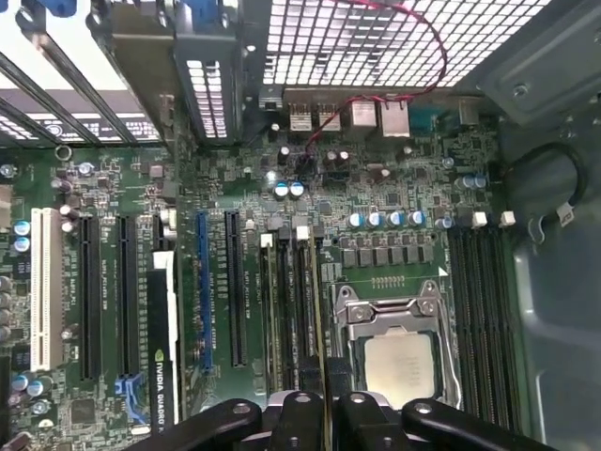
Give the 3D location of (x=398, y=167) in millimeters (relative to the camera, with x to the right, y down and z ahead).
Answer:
(66, -42, 246)

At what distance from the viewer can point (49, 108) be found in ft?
0.56

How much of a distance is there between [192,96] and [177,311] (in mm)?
92

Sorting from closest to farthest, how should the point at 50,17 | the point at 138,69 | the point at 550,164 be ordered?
the point at 50,17 < the point at 138,69 < the point at 550,164

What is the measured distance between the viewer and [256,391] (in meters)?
0.22

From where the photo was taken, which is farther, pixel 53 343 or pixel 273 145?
pixel 273 145

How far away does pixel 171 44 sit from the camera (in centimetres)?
12.5

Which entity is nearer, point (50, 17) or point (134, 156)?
point (50, 17)

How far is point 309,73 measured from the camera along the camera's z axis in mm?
191

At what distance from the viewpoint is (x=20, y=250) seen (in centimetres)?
20.0

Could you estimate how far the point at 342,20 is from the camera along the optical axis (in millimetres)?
150

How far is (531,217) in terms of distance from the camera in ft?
0.78

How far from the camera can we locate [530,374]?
0.24m

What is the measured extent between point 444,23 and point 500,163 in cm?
13.4

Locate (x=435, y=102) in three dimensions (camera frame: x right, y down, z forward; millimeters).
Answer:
(85, -80, 231)

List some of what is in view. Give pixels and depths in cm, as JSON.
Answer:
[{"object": "processor socket", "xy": [401, 362], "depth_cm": 22.5}, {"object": "graphics card", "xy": [162, 348], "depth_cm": 14.9}]

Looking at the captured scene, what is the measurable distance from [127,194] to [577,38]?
234 mm

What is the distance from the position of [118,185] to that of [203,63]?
4.47 inches
